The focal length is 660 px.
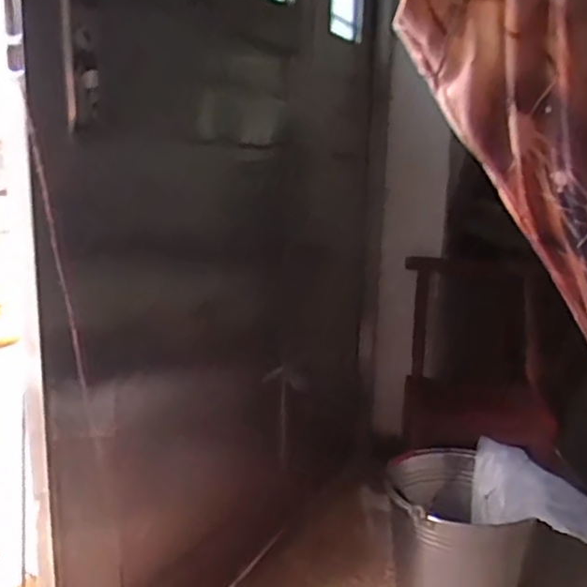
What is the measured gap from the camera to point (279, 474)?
1988 millimetres

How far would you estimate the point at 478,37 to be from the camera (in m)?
0.217

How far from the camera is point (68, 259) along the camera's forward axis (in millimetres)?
1679

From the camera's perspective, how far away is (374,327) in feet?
6.457

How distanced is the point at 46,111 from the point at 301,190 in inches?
24.19

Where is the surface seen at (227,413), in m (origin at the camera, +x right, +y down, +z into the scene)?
(-0.192, 0.348, 1.909)

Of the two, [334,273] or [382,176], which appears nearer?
[382,176]

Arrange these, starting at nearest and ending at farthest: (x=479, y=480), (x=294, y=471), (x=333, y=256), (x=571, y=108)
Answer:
(x=571, y=108) → (x=479, y=480) → (x=333, y=256) → (x=294, y=471)

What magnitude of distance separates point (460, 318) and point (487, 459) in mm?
561

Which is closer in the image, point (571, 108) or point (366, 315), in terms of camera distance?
point (571, 108)

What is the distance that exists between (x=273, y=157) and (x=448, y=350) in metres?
0.770

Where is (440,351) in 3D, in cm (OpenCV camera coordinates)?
(43.0, 17.0, 192.6)

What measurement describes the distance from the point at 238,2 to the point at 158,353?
3.018 feet

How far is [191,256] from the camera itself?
1763mm

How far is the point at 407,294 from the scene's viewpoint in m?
1.900

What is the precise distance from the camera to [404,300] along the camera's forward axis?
1910mm

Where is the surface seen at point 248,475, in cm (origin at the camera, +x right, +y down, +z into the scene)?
(-13.3, 54.5, 195.3)

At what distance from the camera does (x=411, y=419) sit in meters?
2.016

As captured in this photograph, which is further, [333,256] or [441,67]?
[333,256]

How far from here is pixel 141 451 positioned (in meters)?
1.747

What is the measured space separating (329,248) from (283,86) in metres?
0.481

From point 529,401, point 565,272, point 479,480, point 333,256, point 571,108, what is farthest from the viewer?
point 333,256

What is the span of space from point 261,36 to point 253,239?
55.2cm
